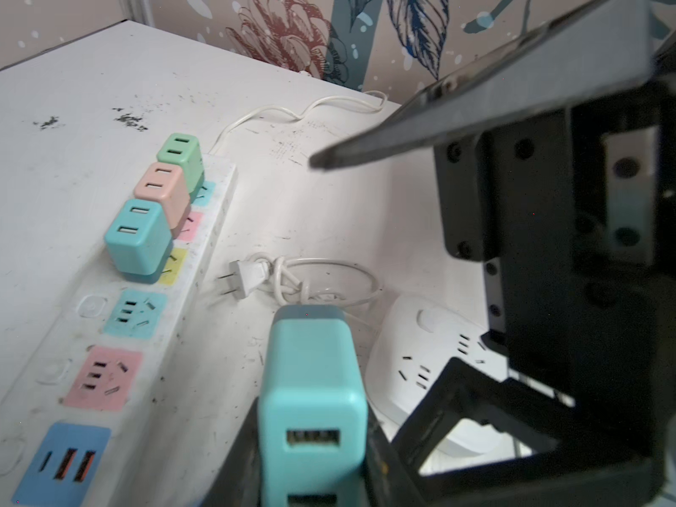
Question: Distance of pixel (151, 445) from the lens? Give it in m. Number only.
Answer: 0.178

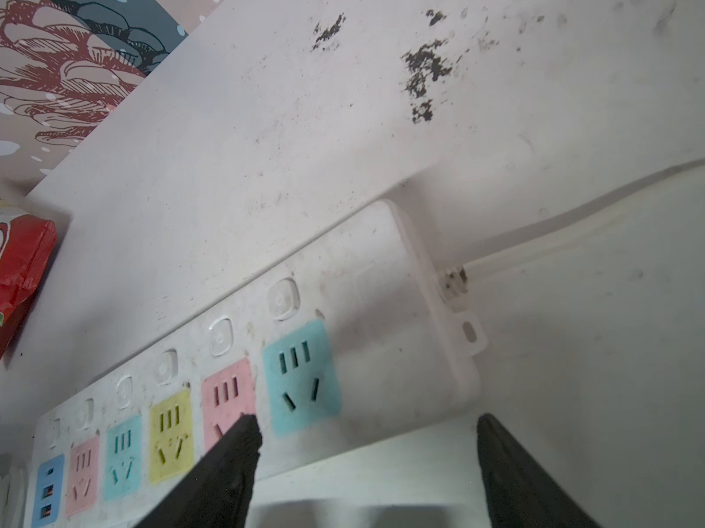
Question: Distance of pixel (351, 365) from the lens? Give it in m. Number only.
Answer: 0.110

